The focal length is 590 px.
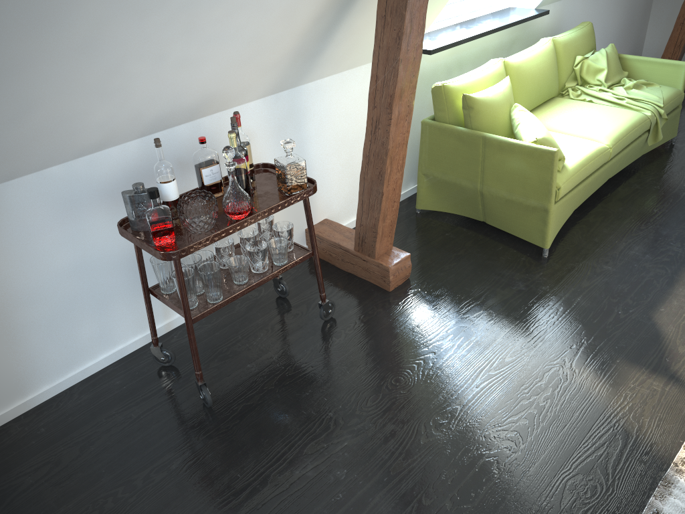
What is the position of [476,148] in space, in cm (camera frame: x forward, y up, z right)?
(328, 60, 74)

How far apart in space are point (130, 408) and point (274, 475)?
0.72 metres

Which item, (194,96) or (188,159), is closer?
(194,96)

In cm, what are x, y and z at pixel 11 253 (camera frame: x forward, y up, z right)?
(222, 1, -124)

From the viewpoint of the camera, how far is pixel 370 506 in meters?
2.00

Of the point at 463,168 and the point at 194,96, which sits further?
the point at 463,168

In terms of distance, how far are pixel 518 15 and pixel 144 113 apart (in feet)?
9.83

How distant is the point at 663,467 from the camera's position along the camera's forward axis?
2.07 m

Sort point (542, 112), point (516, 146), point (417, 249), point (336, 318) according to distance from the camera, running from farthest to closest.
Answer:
point (542, 112), point (417, 249), point (516, 146), point (336, 318)

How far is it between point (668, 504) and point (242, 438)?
1.50 meters

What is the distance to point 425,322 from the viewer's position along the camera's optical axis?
9.29 feet

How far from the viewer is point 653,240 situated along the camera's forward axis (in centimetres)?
335

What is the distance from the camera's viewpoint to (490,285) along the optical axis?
3.06 meters

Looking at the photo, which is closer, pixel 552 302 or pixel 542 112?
pixel 552 302

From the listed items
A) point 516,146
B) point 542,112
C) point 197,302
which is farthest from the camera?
point 542,112

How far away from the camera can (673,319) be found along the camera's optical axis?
9.03 ft

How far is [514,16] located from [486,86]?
0.99 m

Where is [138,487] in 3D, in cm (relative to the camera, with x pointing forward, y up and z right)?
(212, -82, -73)

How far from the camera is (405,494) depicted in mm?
2035

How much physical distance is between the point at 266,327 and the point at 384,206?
2.68 ft

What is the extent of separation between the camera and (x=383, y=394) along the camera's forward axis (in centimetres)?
244

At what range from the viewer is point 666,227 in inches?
136

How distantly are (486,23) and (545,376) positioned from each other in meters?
2.59
